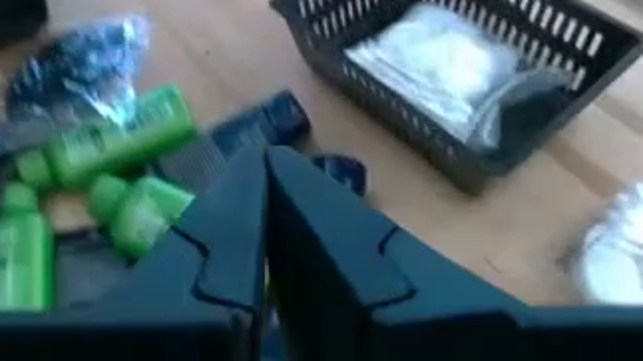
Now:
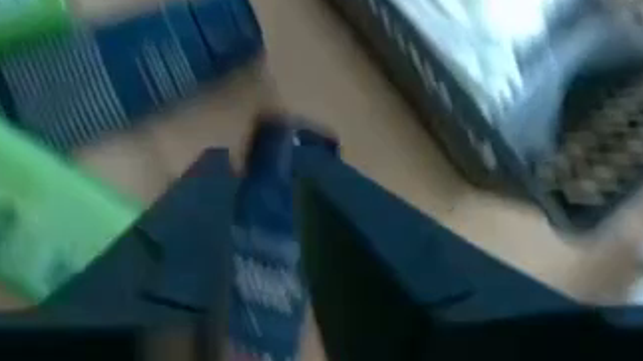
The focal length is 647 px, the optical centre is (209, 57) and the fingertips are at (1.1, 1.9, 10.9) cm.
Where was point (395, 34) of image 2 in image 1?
[388, 101]
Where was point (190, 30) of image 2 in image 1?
[263, 120]
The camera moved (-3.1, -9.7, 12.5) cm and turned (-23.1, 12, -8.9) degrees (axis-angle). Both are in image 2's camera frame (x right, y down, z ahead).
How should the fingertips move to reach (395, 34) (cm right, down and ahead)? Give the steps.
In image 1: (388, 101)
Lens distortion: small
Without the rotation = (388, 101) rotated by (23.1, -12, 8.9) degrees = (264, -147)
Disparity in y = -147 − 34 = -181 px
Pixels from centre = -147 − 57 = -204 px
Depth = (focal length × move down − pixels from centre × move ahead) ÷ disparity = (647 × (-9.7) − (-204) × 12.5) ÷ (-181) = (-6275.9 − (-2550)) ÷ (-181) = -3725.9 ÷ (-181) = 20.6 cm
Right of the camera = (x − centre x) × depth ÷ focal length = (395 − 209) × 20.6 ÷ 647 = 5.9 cm
Down from the camera = (y − centre y) × depth ÷ focal length = (34 − 57) × 20.6 ÷ 647 = -0.7 cm
Offset = (right, down, depth) − fingertips = (5.9, -0.7, 20.6) − (1.1, 1.9, 10.9) = (4.8, -2.6, 9.7) cm
If I closed now, would that point be between the fingertips? no
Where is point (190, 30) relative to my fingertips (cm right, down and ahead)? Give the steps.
In image 1: (263, 120)
Lens distortion: small
Without the rotation = (263, 120) rotated by (23.1, -12, 8.9) degrees = (135, -151)
Disparity in y = -151 − 30 = -181 px
Pixels from centre = -151 − 57 = -208 px
Depth = (focal length × move down − pixels from centre × move ahead) ÷ disparity = (647 × (-9.7) − (-208) × 12.5) ÷ (-181) = (-6275.9 − (-2600)) ÷ (-181) = -3675.9 ÷ (-181) = 20.3 cm
Right of the camera = (x − centre x) × depth ÷ focal length = (190 − 209) × 20.3 ÷ 647 = -0.6 cm
Down from the camera = (y − centre y) × depth ÷ focal length = (30 − 57) × 20.3 ÷ 647 = -0.8 cm
Offset = (right, down, depth) − fingertips = (-0.6, -0.8, 20.3) − (1.1, 1.9, 10.9) = (-1.7, -2.7, 9.4) cm
If I closed now, would that point be between the fingertips? no
